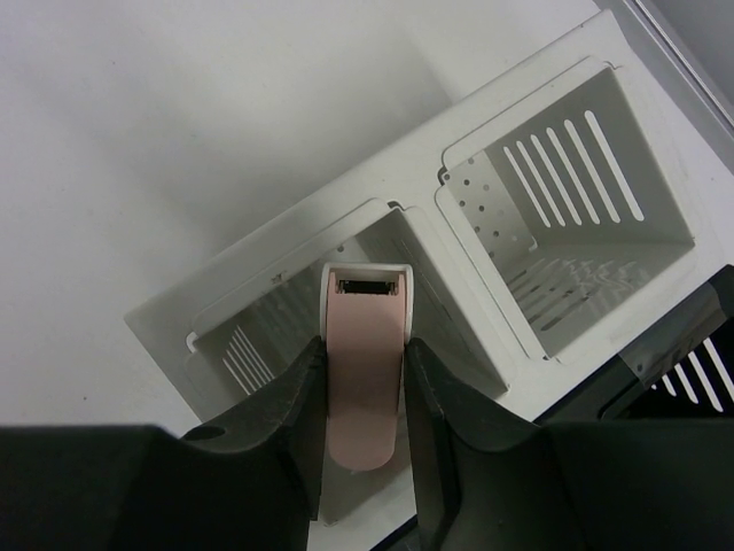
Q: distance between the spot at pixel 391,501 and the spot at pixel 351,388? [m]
0.044 metres

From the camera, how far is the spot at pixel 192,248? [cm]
24.7 centimetres

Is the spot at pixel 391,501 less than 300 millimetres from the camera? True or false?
true

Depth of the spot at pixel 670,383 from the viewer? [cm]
22.8 centimetres

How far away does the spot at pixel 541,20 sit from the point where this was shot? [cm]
28.5 centimetres

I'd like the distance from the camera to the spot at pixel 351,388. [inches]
5.2 inches

